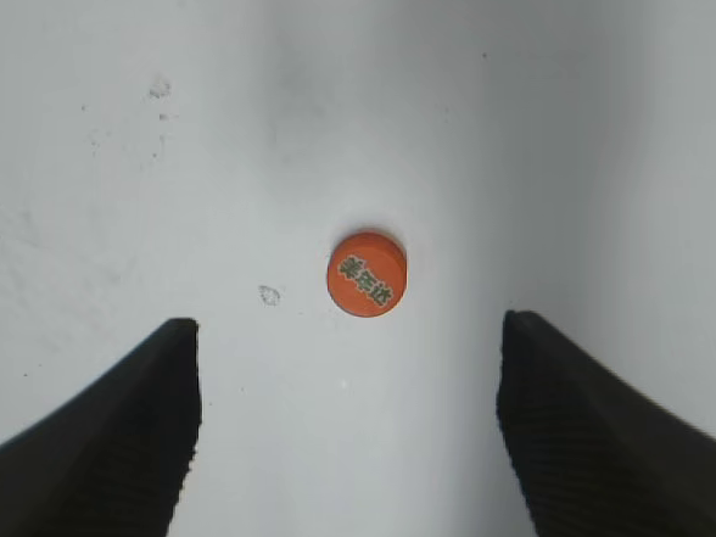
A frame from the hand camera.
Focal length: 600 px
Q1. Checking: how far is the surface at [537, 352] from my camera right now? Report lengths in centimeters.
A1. Roughly 10 centimeters from the viewpoint.

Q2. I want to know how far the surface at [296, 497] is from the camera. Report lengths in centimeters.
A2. It's roughly 27 centimeters from the lens.

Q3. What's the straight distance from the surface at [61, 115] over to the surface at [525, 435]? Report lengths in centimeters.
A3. That's roughly 19 centimeters.

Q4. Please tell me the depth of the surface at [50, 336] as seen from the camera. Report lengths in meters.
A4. It's 0.25 meters away.

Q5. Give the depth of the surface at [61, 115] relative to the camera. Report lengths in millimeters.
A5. It's about 214 millimeters away.

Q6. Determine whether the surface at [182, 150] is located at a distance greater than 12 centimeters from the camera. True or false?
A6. True.

